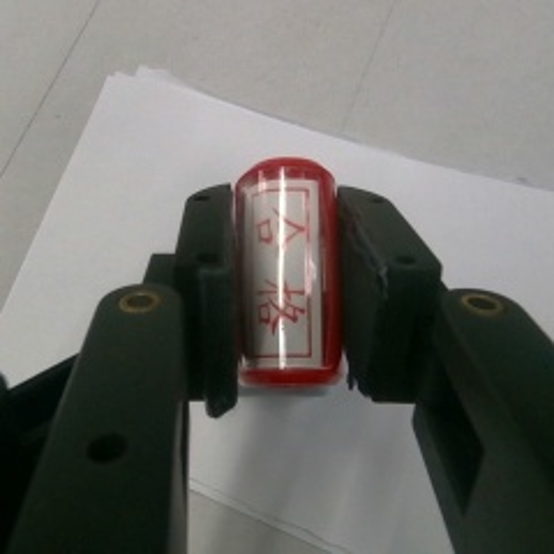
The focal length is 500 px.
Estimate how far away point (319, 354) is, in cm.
10.0
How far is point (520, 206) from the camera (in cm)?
14.0
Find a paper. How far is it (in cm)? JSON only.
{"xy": [474, 243], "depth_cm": 13.8}
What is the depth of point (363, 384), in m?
0.091
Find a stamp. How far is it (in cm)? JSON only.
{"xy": [287, 278], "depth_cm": 10.1}
